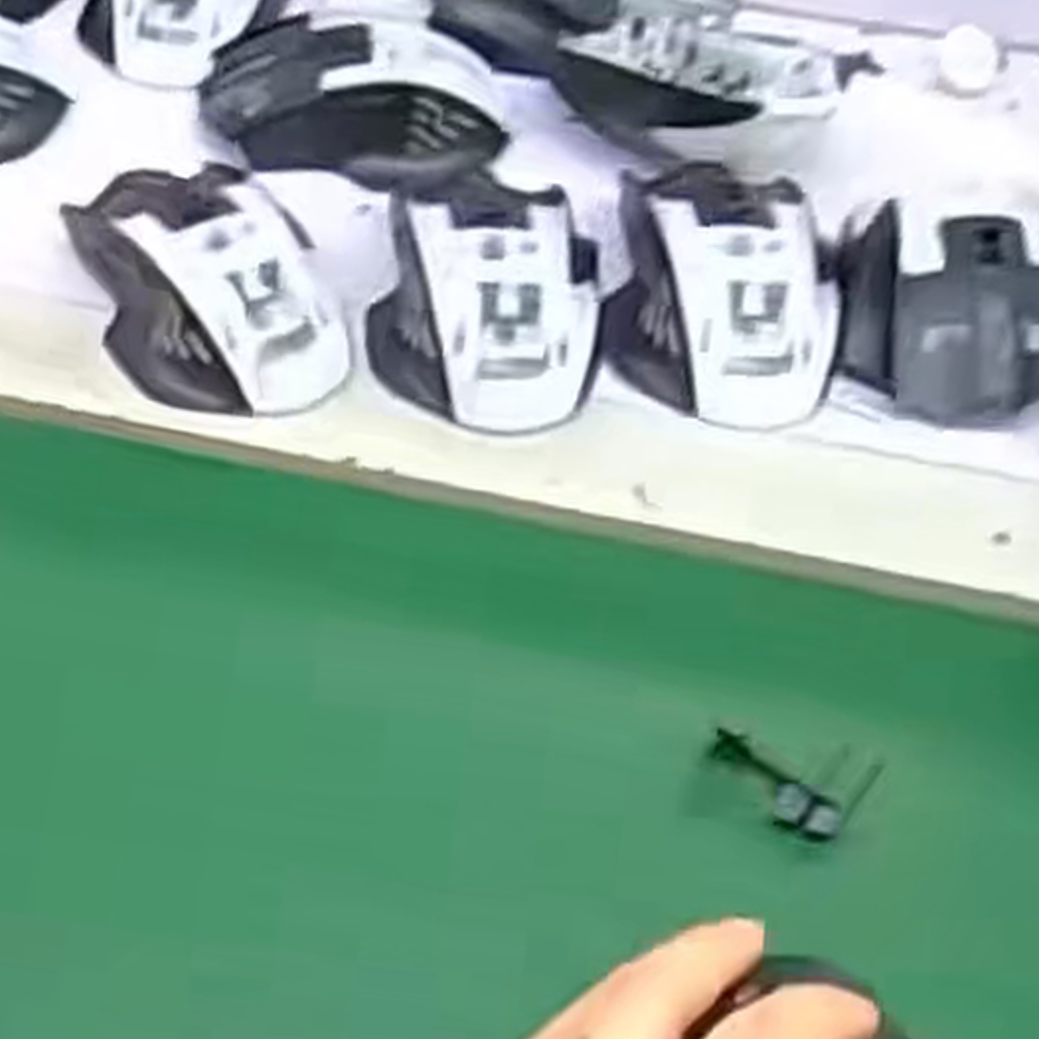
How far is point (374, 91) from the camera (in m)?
0.554
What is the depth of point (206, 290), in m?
0.491
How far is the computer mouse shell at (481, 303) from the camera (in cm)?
50.4
